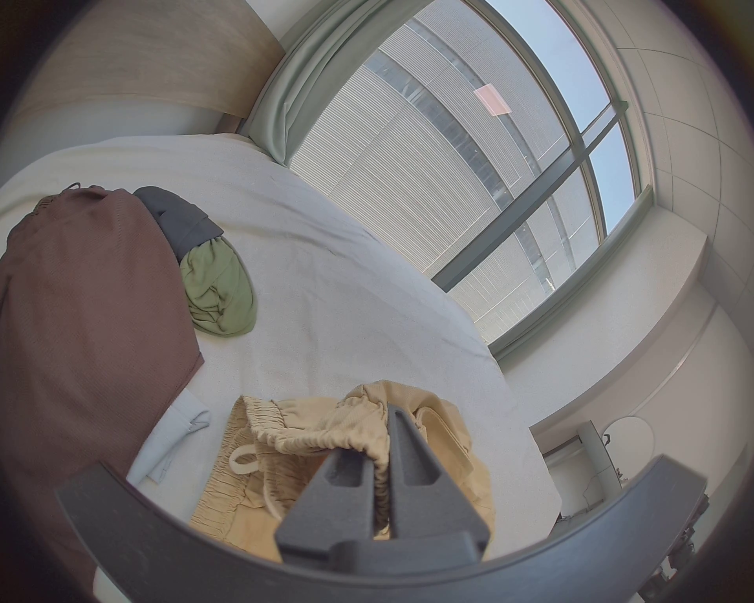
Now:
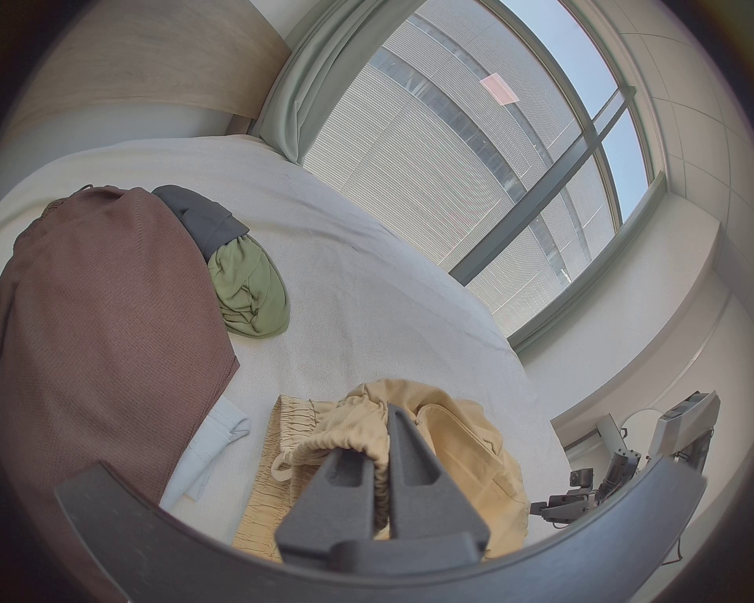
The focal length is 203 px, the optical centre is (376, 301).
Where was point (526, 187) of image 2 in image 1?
[513, 197]
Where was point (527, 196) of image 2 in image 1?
[512, 205]
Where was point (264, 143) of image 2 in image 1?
[252, 142]
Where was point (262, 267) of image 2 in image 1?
[232, 268]
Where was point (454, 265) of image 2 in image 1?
[437, 272]
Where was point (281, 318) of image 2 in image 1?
[247, 318]
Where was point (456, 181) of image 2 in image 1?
[441, 188]
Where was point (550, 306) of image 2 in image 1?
[532, 314]
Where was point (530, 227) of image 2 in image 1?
[516, 236]
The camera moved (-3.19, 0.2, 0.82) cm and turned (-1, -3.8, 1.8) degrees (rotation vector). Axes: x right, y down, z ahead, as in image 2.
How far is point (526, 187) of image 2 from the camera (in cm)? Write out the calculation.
In image 1: (513, 197)
Lens distortion: too large to triangulate
Estimated depth ≈ 111.8 cm
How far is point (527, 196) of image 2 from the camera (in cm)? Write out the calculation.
In image 1: (512, 205)
Lens distortion: too large to triangulate
Estimated depth ≈ 113.1 cm
